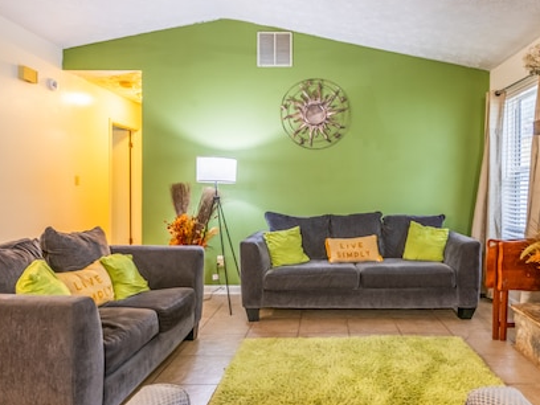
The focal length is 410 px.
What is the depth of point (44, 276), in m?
1.994
